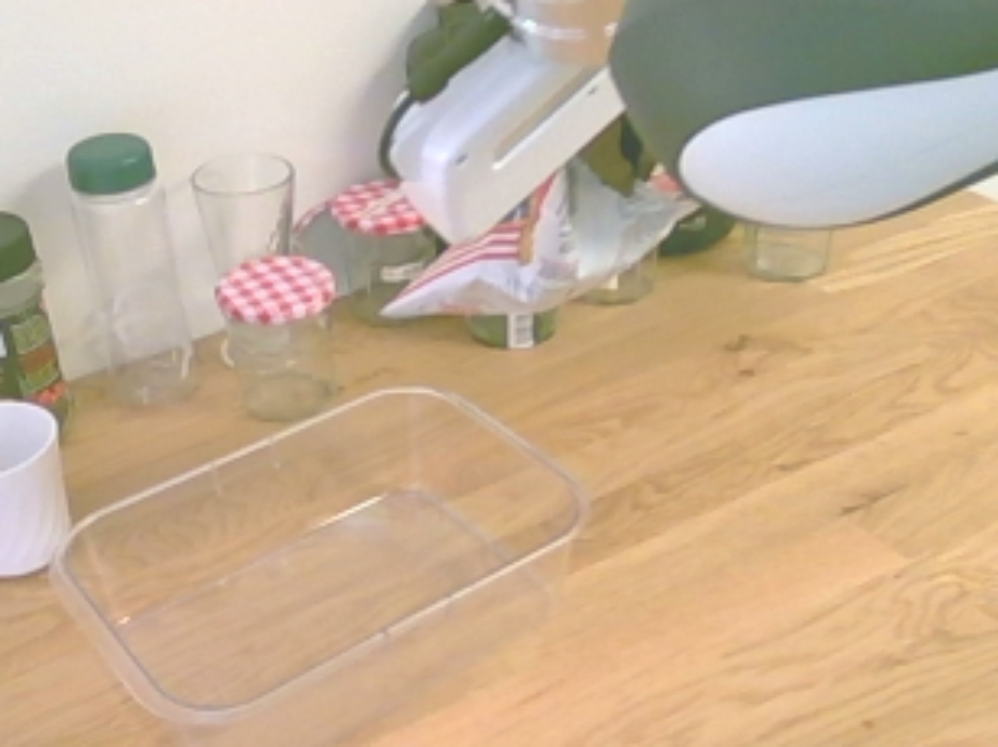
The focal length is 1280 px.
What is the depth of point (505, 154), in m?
0.499
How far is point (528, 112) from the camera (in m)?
0.484
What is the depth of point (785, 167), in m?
0.316
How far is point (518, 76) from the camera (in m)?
0.467
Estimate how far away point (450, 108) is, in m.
0.470
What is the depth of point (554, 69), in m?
0.472
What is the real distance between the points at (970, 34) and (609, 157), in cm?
30.4
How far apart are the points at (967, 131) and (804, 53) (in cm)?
4.4
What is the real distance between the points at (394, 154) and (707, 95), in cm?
18.2
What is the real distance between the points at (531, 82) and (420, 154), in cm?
4.8
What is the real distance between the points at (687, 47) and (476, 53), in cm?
15.9
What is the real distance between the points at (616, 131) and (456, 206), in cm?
10.3
